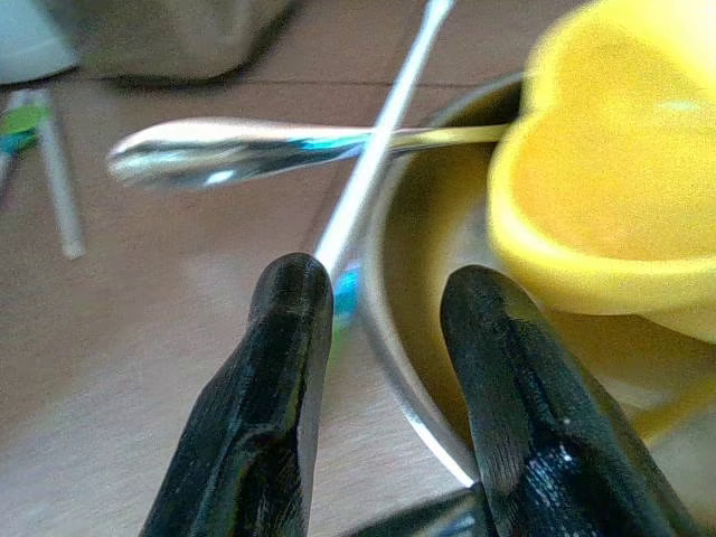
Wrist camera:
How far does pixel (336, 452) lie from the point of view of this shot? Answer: 13 cm
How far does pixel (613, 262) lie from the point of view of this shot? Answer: 8 cm
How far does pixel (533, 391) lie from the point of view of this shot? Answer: 6 cm
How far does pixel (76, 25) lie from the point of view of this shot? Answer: 23 cm
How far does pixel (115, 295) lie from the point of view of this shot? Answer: 18 cm
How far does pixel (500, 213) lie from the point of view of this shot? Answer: 9 cm
